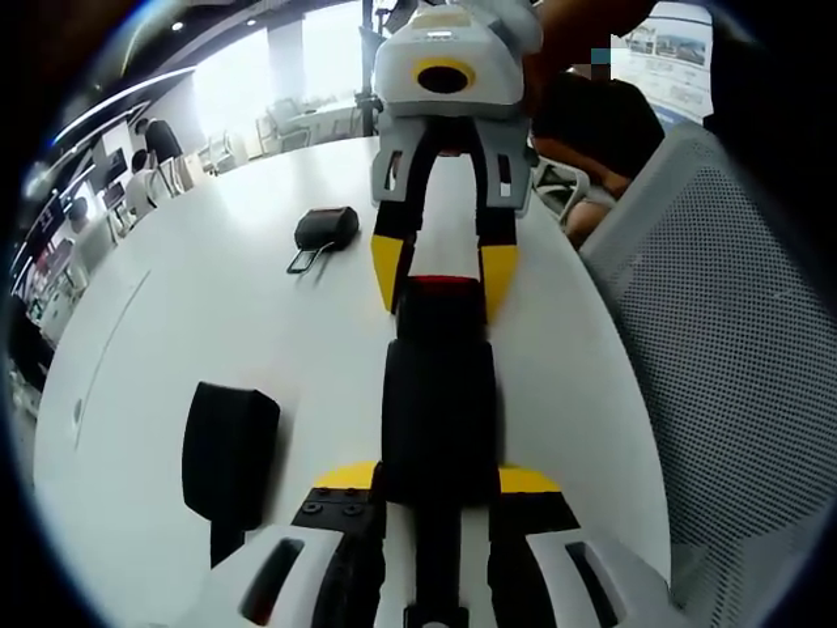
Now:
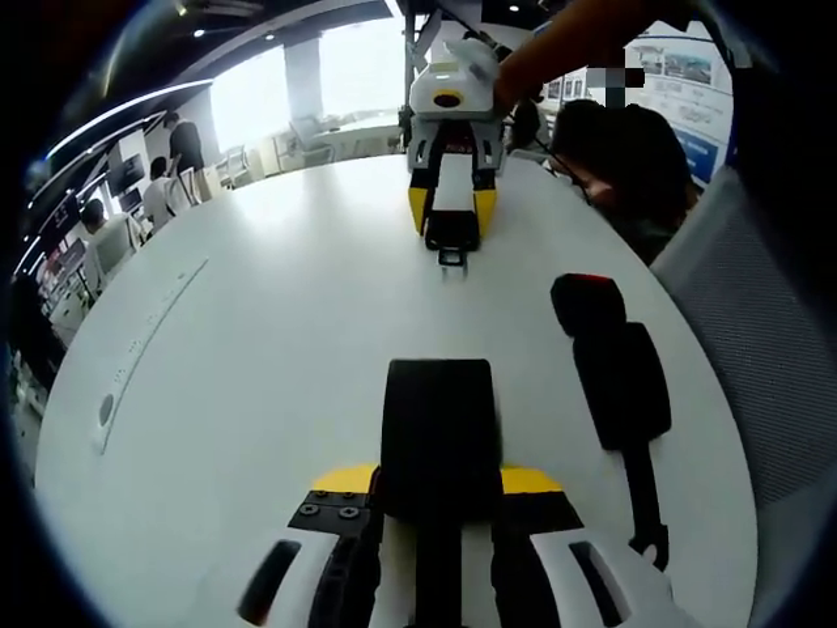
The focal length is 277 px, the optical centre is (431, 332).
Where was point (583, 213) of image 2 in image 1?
hidden
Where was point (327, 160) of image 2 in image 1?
[304, 143]
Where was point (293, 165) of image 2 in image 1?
[274, 148]
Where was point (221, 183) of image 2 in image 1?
[204, 169]
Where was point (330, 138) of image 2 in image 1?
[306, 120]
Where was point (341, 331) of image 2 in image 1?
[208, 343]
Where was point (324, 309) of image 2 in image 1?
[204, 321]
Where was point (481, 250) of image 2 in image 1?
[352, 247]
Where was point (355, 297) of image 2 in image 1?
[225, 309]
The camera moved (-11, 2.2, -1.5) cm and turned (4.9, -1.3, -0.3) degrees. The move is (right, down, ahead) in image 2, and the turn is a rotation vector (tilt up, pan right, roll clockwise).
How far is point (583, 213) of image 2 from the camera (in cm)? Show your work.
In image 1: hidden, so can't triangulate
Depth by eye ~ 33.4 cm
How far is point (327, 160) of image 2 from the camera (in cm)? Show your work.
In image 1: (304, 143)
Lens distortion: too large to triangulate
Depth by eye ~ 160.0 cm
